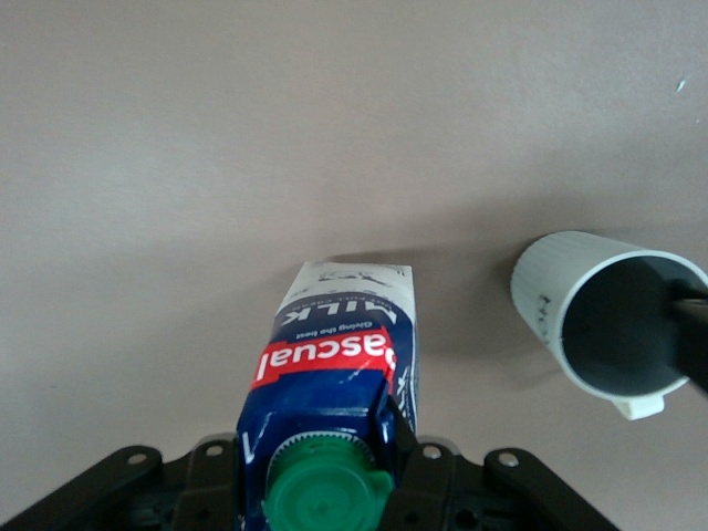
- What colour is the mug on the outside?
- The mug is white on the outside.
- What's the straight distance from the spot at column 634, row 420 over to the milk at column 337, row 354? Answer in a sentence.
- My estimate is 12.1 inches.
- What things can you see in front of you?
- I can see a blue and white milk carton with a green cap, a white mug, a dark object at the mug's opening, black gripper fingers and a plain pale surface.
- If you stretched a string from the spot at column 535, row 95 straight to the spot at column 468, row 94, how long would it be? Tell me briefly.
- 1.8 inches
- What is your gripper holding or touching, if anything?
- A milk carton.
